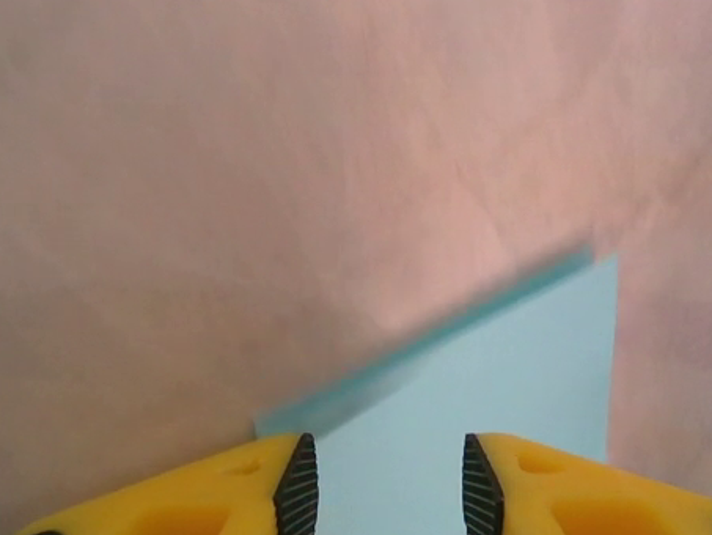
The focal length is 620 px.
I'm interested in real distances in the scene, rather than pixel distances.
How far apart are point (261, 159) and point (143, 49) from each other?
2.0cm

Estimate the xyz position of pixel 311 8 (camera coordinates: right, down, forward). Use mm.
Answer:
(-6, -36, 84)

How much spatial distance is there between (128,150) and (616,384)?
14.3 cm

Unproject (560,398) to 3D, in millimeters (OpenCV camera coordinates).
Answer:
(49, 31, 147)

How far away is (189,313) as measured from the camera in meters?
0.081

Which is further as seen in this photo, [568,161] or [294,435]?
[568,161]

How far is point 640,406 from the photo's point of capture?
178 millimetres

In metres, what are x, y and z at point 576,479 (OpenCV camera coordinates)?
(0.026, 0.025, 0.073)

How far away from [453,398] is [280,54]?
72mm

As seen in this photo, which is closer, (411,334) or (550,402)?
(411,334)

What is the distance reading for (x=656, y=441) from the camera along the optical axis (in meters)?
0.191

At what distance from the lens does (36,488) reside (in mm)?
72

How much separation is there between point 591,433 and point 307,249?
0.108 m

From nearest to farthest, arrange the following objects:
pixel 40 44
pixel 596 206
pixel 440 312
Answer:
pixel 40 44
pixel 440 312
pixel 596 206

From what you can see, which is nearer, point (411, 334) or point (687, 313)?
point (411, 334)

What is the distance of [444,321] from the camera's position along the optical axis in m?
0.114

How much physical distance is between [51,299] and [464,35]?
0.251ft

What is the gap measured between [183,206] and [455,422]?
0.070 meters

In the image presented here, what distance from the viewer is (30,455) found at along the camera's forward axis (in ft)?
0.234

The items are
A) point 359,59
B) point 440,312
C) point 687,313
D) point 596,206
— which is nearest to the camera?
point 359,59

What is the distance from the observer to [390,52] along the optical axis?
0.094 metres

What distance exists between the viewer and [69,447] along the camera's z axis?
0.242 ft

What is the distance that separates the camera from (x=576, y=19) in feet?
0.410
